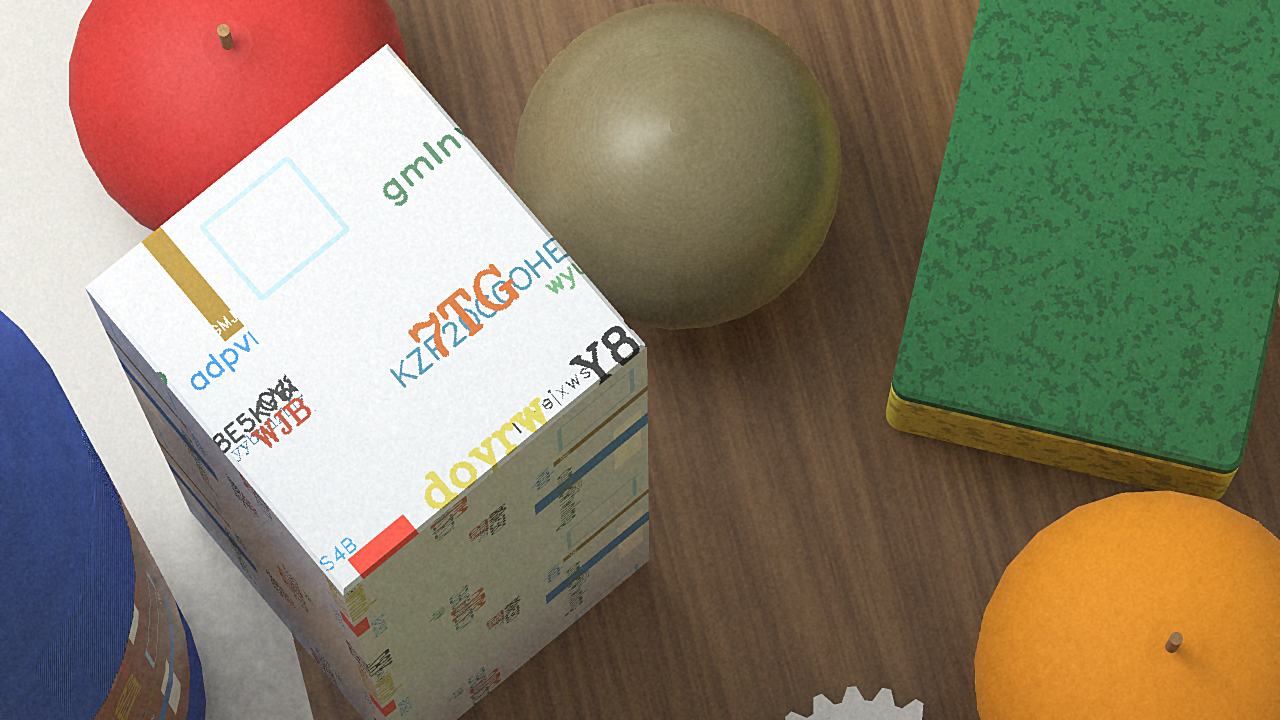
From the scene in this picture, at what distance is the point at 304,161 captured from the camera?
0.925 metres

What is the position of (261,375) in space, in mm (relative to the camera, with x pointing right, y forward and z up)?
(-64, 917, -3)

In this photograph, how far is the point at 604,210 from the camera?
108.1 cm

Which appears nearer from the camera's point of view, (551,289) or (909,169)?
(551,289)

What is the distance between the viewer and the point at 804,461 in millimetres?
1131

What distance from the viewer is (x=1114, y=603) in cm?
105.9

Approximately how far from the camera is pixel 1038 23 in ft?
3.644

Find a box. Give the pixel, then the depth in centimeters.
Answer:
(390,398), 91.6 centimeters

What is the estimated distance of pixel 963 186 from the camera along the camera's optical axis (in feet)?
3.621

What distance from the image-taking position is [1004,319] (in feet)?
3.603

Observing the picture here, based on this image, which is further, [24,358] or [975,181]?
[975,181]

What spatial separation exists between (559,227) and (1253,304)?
0.462 ft

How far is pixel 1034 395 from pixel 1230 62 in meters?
0.080

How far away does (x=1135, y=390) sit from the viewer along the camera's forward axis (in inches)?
43.11

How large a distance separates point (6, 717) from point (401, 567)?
7.4 cm

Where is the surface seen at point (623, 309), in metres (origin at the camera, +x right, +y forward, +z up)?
(-0.003, 1.098, 0.010)

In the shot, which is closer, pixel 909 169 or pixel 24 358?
pixel 24 358

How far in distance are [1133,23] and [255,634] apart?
219 mm
